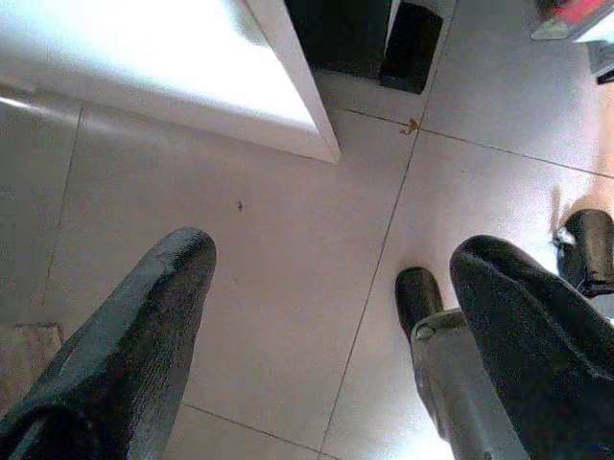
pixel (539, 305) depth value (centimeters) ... 7.0
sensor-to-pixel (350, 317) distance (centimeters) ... 64.6
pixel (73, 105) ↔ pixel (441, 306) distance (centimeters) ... 73.3
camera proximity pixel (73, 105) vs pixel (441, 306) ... pixel (441, 306)
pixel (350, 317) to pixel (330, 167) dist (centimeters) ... 24.9
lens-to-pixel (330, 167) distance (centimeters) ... 63.8
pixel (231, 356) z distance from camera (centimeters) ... 68.2
